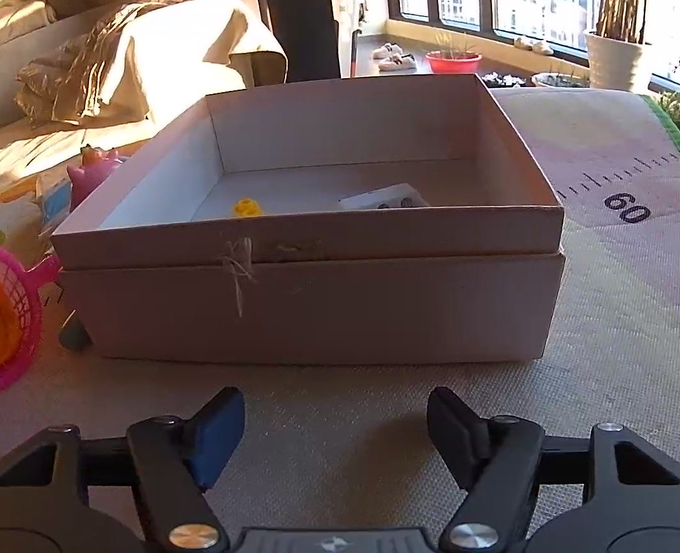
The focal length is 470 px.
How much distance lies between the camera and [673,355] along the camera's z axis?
0.533 feet

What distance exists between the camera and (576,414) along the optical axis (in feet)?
0.499

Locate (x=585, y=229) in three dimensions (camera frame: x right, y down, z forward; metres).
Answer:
(0.141, -0.028, 0.245)

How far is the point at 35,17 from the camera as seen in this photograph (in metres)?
1.119

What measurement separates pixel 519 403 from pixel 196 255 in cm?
12.8

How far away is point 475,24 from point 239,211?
3295mm

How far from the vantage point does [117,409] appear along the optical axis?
17.9cm

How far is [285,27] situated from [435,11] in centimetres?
244.4

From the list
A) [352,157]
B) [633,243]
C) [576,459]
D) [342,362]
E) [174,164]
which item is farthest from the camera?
[352,157]

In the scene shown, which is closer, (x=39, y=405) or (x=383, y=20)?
(x=39, y=405)

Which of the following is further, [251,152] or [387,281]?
[251,152]

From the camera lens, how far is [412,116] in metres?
0.310

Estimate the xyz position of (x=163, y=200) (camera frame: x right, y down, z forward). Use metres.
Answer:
(-0.102, -0.044, 0.259)

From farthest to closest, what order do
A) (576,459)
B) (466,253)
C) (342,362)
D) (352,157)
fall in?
1. (352,157)
2. (342,362)
3. (466,253)
4. (576,459)

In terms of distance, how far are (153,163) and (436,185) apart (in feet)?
0.572

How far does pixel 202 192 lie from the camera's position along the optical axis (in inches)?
12.43

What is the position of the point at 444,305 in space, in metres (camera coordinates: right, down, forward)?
(0.036, 0.010, 0.161)

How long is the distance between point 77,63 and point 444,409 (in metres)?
1.117

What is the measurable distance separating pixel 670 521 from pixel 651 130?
0.372 meters

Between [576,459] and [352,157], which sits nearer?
[576,459]

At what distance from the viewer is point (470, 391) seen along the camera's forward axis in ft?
0.555

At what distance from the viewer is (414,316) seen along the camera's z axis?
0.166m

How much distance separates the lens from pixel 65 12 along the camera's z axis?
118.8 centimetres
